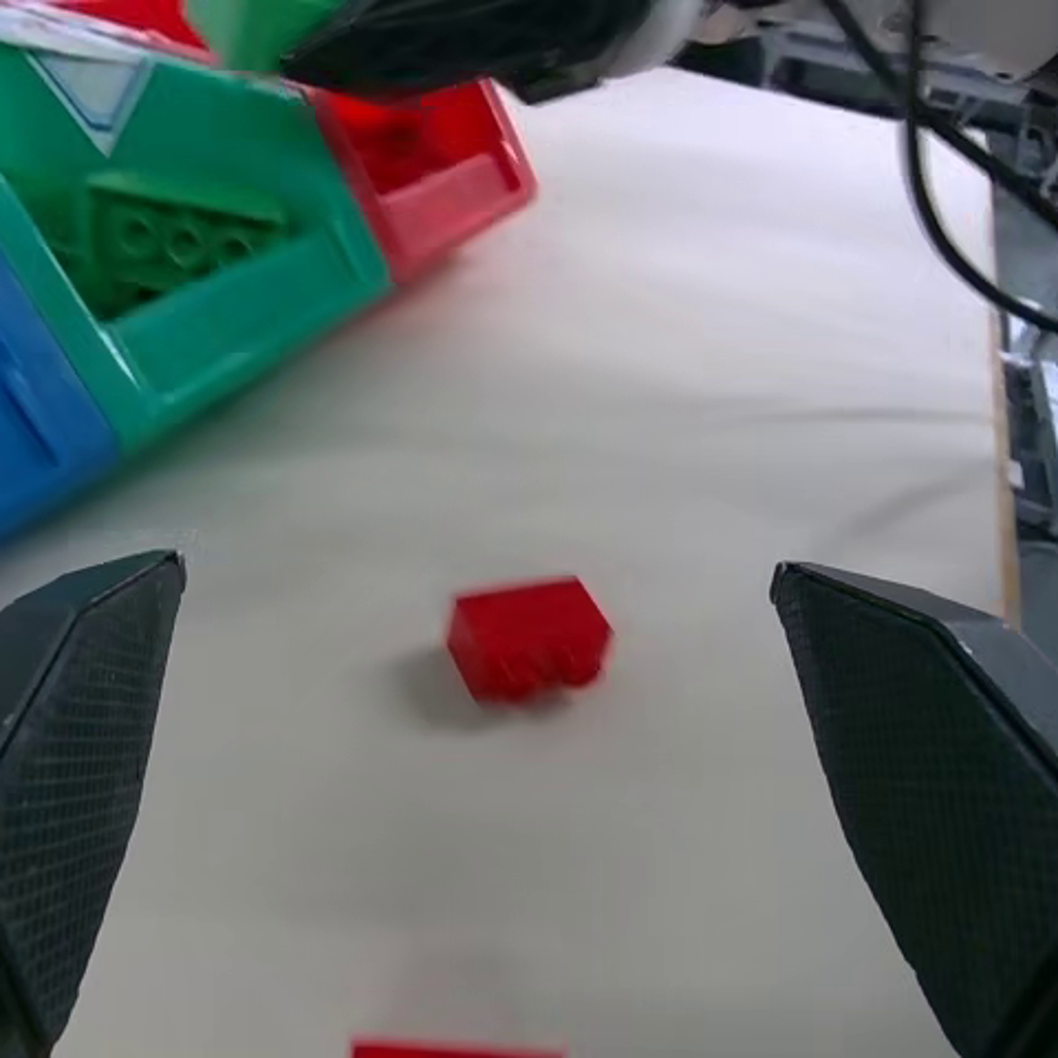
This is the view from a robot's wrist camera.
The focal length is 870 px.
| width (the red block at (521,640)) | 0.025 m |
